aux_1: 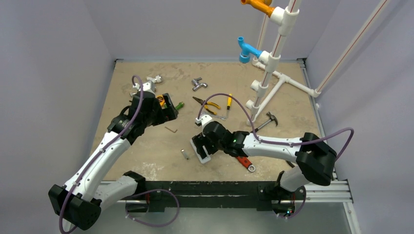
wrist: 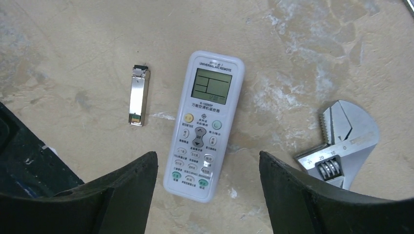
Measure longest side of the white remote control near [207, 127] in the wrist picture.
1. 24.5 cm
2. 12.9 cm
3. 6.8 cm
2
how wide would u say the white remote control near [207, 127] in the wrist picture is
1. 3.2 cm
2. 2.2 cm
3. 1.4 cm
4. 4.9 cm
4
